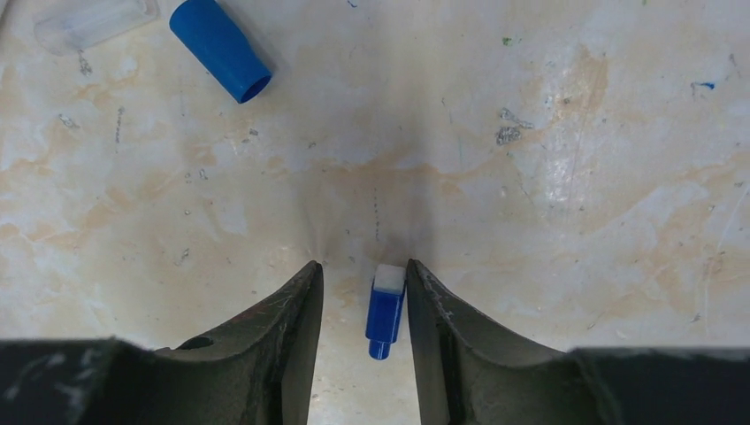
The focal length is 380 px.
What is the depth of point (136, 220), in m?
0.161
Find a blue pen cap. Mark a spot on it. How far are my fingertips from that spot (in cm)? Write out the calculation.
Where the fingertips would meet: pixel (364, 268), depth ≈ 14.9 cm
Blue pen cap: pixel (202, 26), depth ≈ 11.6 cm
Forward = object depth − fingertip depth = 11.6 − 14.9 = -3.3 cm
Right of the fingertips ≈ -4.9 cm
Down from the fingertips ≈ -7.8 cm
Distance = √(forward² + right² + down²) = √((-3.3)² + (-4.9)² + (-7.8)²) = 9.8 cm
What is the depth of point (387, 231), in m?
0.146
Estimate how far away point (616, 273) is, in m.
0.139
